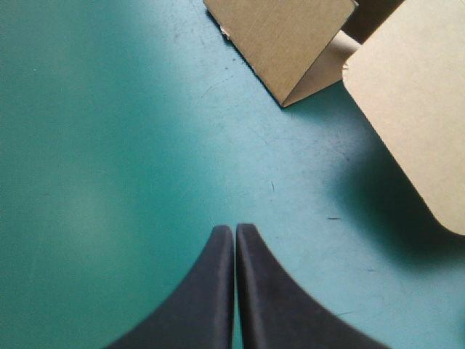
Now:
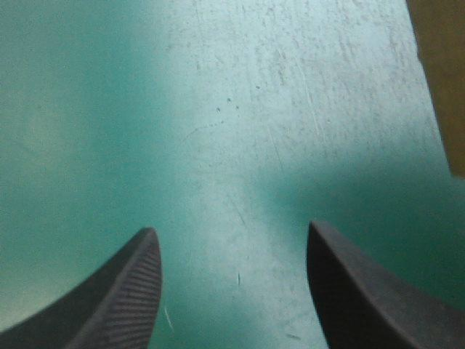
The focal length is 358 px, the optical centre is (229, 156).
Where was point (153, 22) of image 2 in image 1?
[159, 20]
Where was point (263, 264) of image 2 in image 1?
[293, 171]
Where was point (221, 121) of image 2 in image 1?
[231, 74]
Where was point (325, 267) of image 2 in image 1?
on the gripper
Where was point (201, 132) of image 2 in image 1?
[215, 86]
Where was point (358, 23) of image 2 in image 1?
out of view
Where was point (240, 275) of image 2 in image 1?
[274, 184]
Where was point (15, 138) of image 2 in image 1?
[64, 127]
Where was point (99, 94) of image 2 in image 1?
[125, 80]
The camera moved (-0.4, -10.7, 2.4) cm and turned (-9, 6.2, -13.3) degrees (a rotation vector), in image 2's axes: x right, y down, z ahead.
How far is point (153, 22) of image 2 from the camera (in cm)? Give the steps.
Match in image 1: (159, 20)
Lens distortion: small
Without the rotation = (159, 20) rotated by (9, -6.2, 13.3) degrees = (155, -72)
Parallax in y = -72 - 22 = -94 px
Pixels from centre = -72 - 156 = -228 px
Depth = (focal length · move down - pixels from centre · move ahead) / parallax = (358 · (-10.7) - (-228) · 2.4) / (-94) = (-3830.6 - (-547.2)) / (-94) = -3283.4 / (-94) = 34.9 cm
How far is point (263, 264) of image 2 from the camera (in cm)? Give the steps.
Match in image 1: (293, 171)
Lens distortion: small
Without the rotation = (293, 171) rotated by (9, -6.2, 13.3) degrees = (255, 125)
Parallax in y = 125 - 264 = -139 px
Pixels from centre = 125 - 156 = -31 px
Depth = (focal length · move down - pixels from centre · move ahead) / parallax = (358 · (-10.7) - (-31) · 2.4) / (-139) = (-3830.6 - (-74.4)) / (-139) = -3756.2 / (-139) = 27.0 cm
